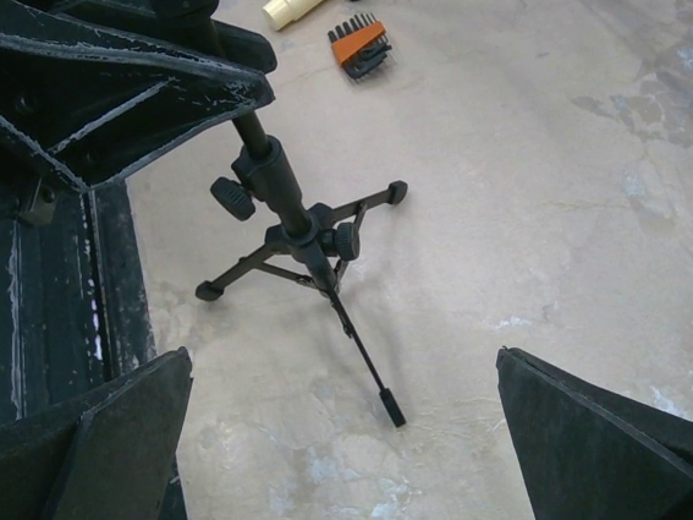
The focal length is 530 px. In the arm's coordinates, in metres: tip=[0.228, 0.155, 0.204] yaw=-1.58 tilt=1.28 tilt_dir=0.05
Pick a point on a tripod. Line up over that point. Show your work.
Tripod: at (308, 237)
Going straight down, the gripper lands at: (408, 461)
Gap right in the image ~ -0.037 m
Gap up in the image ~ 0.099 m
Image right, in the arm's axes = (cos(yaw), sin(yaw)) = (cos(-1.58), sin(-1.58)) = (-0.009, -1.000)
Image up, in the arm's axes = (-sin(yaw), cos(yaw)) = (1.000, -0.009)
Move = gap right * image right + gap up * image up = -0.037 * (-0.009, -1.000) + 0.099 * (1.000, -0.009) = (0.099, 0.036) m
Goal = tip + move = (0.228, 0.155) + (0.099, 0.036) = (0.327, 0.191) m
Distance to move = sqrt(0.099**2 + 0.036**2) = 0.105 m
Lined up already (within 0.02 m)? 0.105 >= 0.02, so no
